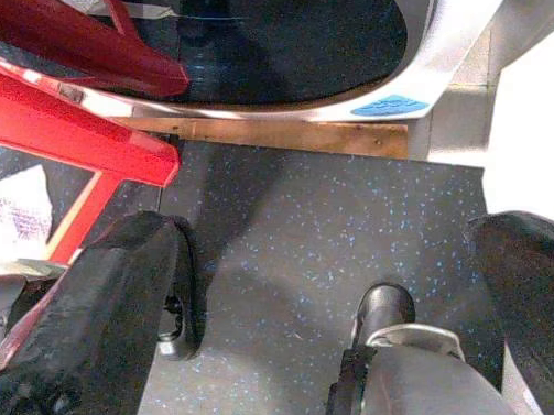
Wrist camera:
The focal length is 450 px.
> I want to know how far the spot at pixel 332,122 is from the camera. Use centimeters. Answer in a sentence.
Measured from the camera, the spot at pixel 332,122 is 68.8 centimeters away.
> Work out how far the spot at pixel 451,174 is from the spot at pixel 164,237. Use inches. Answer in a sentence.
A straight line from the spot at pixel 451,174 to the spot at pixel 164,237 would be 22.4 inches long.
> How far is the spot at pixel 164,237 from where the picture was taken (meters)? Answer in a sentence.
In this image, the depth of the spot at pixel 164,237 is roughly 0.088 meters.
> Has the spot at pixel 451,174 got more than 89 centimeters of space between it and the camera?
no
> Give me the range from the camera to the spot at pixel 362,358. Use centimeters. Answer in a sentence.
The spot at pixel 362,358 has a depth from the camera of 25.8 centimeters.
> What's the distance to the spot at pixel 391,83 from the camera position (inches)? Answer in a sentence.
The spot at pixel 391,83 sits 16.7 inches from the camera.
